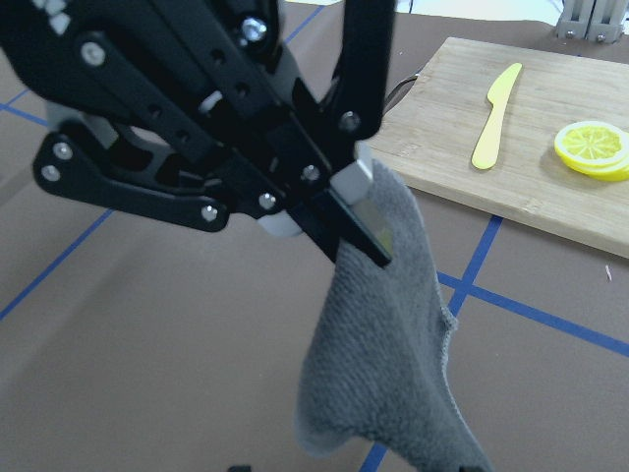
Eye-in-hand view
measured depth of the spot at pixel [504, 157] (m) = 0.439
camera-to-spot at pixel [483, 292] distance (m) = 0.375
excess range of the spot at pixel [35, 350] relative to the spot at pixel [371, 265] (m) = 0.283
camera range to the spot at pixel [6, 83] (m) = 0.830
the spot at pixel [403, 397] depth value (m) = 0.153
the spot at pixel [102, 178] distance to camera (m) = 0.141
